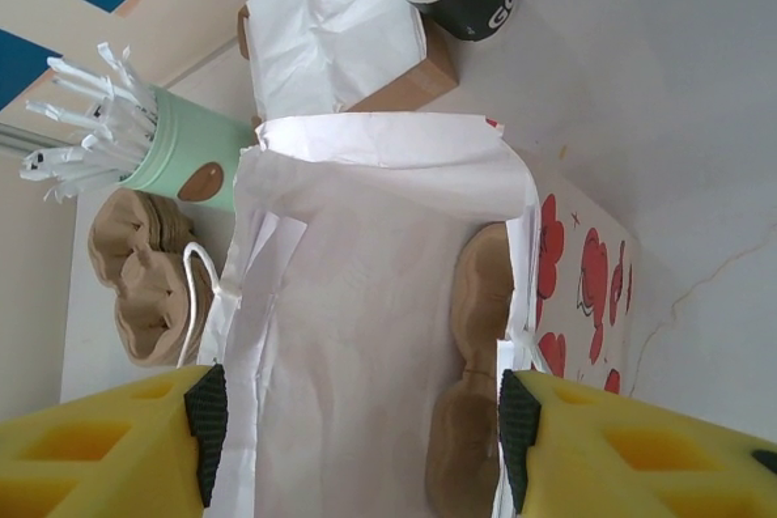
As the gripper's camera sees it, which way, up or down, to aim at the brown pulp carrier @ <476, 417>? Down.
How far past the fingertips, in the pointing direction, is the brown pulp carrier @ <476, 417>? About 18.2 centimeters.
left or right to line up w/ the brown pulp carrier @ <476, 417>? Right.
